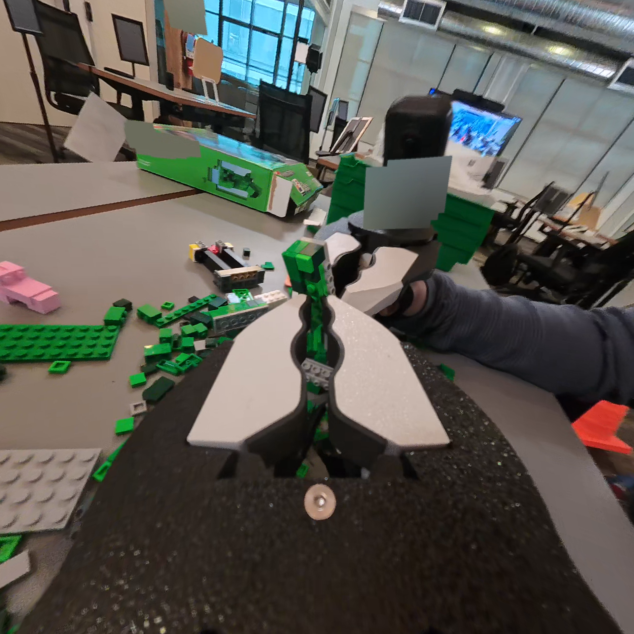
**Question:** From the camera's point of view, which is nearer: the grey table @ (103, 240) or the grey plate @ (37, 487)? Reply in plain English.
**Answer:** Should be the grey plate.

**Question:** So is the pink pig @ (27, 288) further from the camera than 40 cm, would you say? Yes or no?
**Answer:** No

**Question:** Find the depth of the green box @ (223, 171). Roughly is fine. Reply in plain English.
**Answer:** Roughly 48 cm.

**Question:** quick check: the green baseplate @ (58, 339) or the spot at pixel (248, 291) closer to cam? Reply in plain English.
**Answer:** The green baseplate @ (58, 339) is closer.

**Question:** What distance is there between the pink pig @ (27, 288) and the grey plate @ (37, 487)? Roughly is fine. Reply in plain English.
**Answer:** Approximately 15 cm.

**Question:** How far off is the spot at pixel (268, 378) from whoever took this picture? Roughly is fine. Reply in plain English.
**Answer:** That's 8 cm.

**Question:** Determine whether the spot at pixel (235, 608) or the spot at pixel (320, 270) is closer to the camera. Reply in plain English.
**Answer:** The closer one is the spot at pixel (235, 608).

